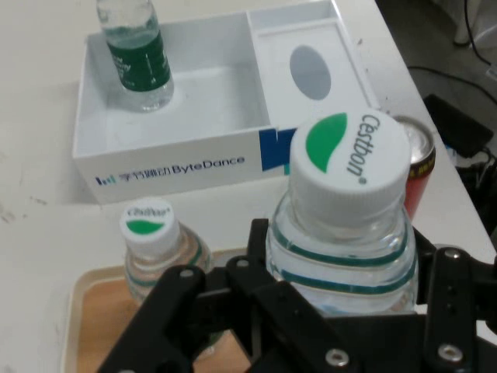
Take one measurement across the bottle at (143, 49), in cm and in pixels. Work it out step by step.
Actual size ≈ 5.7 cm
Endpoints: (113, 59), (162, 43)
Apparent size = √((162 - 113)² + (59 - 43)²) = 52 px
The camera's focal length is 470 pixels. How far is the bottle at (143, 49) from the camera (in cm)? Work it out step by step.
Distance from the camera = focal length · actual size / apparent size = 470 · 5.7 / 52 = 51.5 cm
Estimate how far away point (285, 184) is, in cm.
50.5
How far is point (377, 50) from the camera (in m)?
0.626
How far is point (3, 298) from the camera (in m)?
0.446
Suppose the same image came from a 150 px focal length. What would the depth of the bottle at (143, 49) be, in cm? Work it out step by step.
Distance from the camera = focal length · actual size / apparent size = 150 · 5.7 / 52 = 16.4 cm
